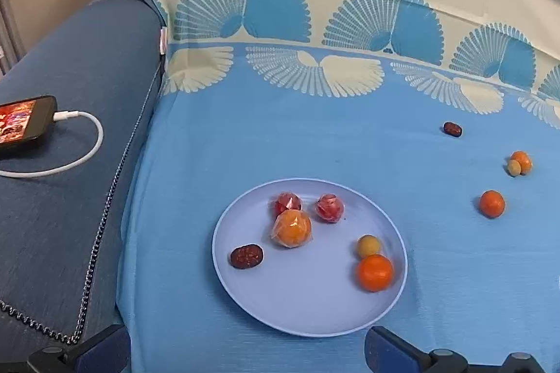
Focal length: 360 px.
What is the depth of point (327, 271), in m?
0.366
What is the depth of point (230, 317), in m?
0.334
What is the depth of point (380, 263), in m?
0.342
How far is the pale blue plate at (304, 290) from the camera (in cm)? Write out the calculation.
Actual size ~ 20.1 cm
Edges: (213, 258), (407, 258)
Size in the image = 407 - 213 = 194 px
Depth = focal length * actual size / size in the image = 360 * 20.1 / 194 = 37.3 cm
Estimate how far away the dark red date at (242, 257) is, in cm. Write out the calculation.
Actual size ~ 3.3 cm
Edges: (229, 260), (262, 253)
Size in the image = sqrt((262 - 229)**2 + (260 - 253)**2) = 34 px
Depth = focal length * actual size / size in the image = 360 * 3.3 / 34 = 34.9 cm
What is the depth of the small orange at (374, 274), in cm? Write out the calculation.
Actual size ~ 3.7 cm
Edges: (374, 254), (374, 291)
Size in the image = 291 - 254 = 37 px
Depth = focal length * actual size / size in the image = 360 * 3.7 / 37 = 36.0 cm
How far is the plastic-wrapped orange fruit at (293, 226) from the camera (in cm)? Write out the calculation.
Actual size ~ 4.0 cm
Edges: (286, 246), (300, 210)
Size in the image = sqrt((300 - 286)**2 + (246 - 210)**2) = 39 px
Depth = focal length * actual size / size in the image = 360 * 4.0 / 39 = 36.9 cm
